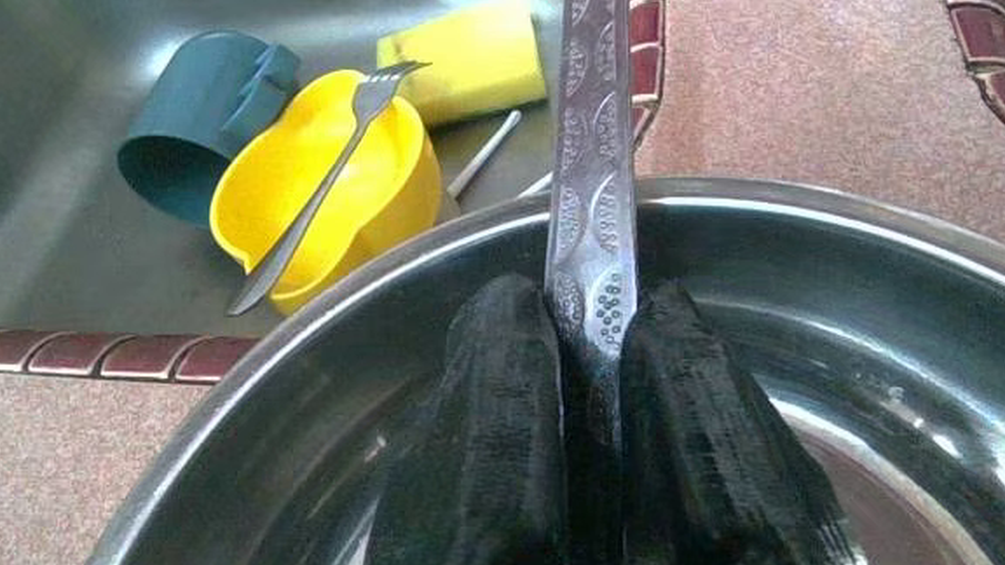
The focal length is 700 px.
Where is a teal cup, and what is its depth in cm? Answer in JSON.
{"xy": [192, 121], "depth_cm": 35.0}
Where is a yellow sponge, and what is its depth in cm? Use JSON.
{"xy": [466, 53], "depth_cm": 39.9}
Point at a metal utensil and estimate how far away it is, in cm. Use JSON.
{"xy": [592, 121], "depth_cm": 10.8}
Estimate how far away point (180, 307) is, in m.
0.38
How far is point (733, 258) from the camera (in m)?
0.12
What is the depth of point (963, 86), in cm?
14.6
